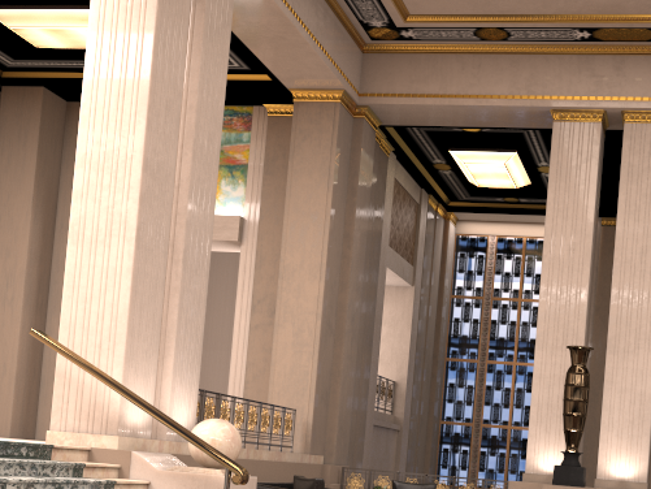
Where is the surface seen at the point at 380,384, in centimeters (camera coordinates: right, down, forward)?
(97, 250, 2056)

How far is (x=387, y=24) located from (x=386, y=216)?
3902 mm

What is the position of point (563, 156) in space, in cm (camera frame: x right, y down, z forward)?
(343, -127, 1667)

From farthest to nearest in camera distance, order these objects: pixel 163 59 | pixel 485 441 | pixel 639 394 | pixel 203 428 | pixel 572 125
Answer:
pixel 485 441
pixel 572 125
pixel 639 394
pixel 163 59
pixel 203 428

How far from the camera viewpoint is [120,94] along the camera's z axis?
37.7ft

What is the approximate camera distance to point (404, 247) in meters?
21.3

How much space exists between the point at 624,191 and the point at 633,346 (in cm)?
222

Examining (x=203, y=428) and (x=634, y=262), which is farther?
(x=634, y=262)

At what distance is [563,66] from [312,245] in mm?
4407

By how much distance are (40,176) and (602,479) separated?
9.70 metres

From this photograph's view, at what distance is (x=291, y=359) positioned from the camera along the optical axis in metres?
16.5

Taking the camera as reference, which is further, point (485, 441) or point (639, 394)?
point (485, 441)

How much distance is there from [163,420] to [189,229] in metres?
2.83

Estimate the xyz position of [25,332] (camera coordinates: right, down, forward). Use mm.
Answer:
(-4566, 1369, 18037)

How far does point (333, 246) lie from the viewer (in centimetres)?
1697

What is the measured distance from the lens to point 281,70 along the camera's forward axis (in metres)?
16.6

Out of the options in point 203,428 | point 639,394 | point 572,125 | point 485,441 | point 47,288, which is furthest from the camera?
point 485,441

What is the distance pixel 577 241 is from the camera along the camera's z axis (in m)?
16.4

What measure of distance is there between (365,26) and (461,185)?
19.5 ft

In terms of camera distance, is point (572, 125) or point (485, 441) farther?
point (485, 441)

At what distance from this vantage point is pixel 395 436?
2124cm

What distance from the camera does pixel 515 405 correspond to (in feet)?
76.8

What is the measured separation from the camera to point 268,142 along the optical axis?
18.1m
